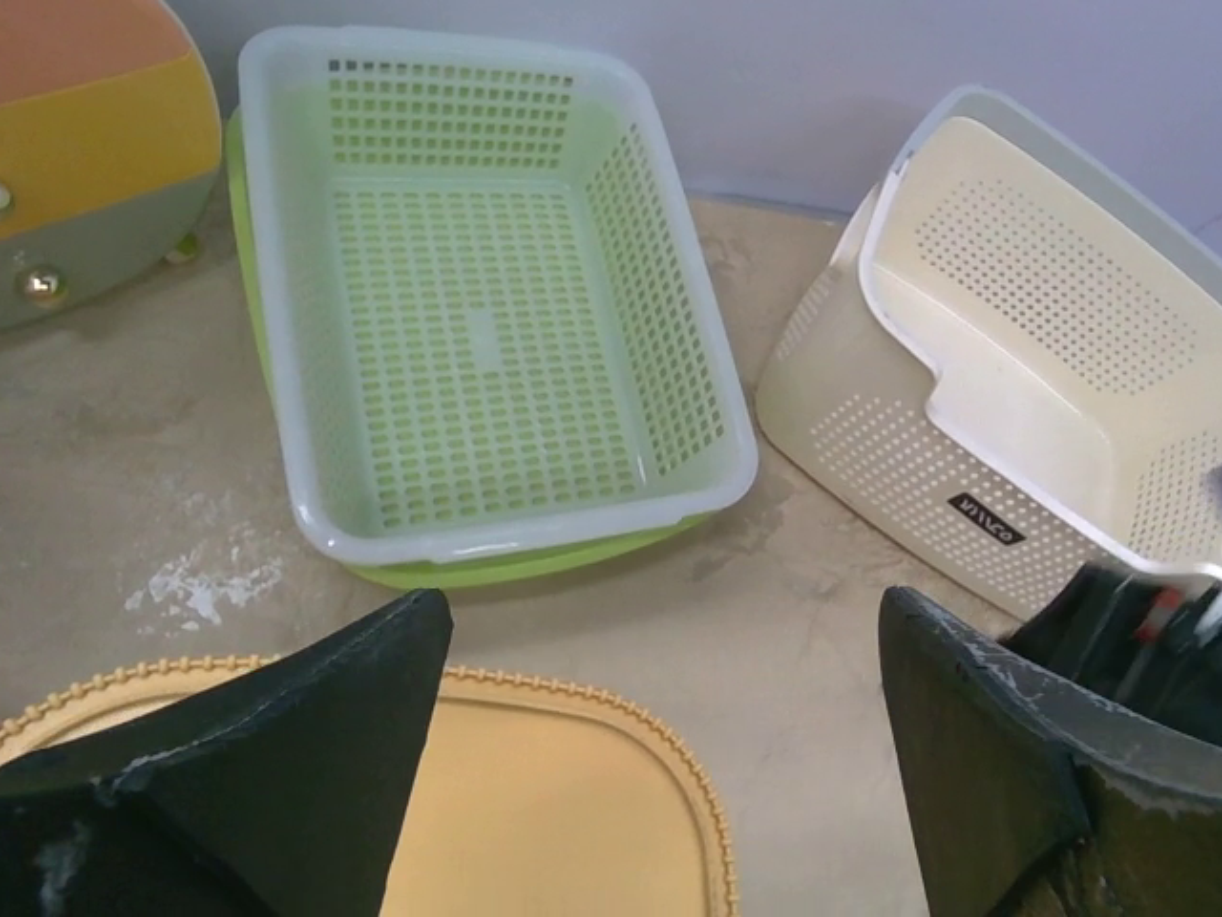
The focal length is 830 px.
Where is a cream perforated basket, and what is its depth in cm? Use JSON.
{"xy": [1032, 363], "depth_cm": 76.7}
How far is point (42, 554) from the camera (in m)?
0.451
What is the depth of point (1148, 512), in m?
0.717
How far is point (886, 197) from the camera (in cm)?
51.8
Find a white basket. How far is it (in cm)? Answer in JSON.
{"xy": [514, 409], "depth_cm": 57.2}
